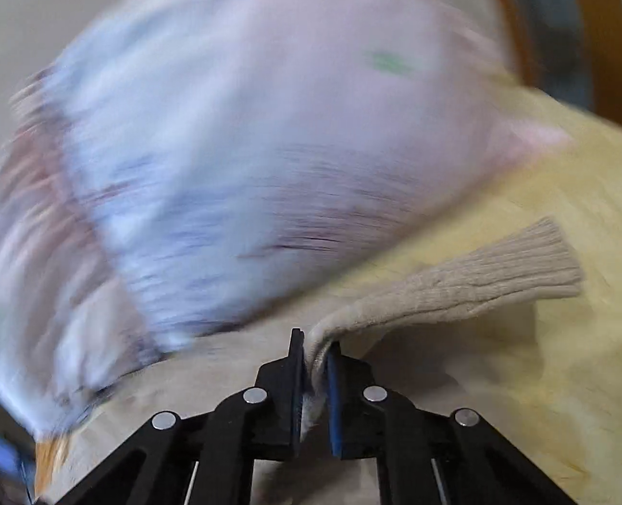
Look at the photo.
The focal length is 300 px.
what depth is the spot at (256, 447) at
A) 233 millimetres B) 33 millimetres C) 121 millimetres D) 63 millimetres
D

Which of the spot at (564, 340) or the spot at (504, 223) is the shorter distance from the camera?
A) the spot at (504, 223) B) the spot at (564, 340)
B

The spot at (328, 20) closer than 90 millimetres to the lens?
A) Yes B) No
B

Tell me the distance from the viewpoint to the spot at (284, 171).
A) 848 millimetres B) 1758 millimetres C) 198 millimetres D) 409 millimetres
C

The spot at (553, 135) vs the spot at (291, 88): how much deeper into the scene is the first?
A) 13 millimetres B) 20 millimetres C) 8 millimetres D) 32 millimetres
D

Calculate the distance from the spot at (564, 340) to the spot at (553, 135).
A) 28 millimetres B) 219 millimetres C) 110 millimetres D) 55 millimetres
B

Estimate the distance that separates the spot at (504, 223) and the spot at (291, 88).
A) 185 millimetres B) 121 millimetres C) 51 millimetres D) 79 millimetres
A

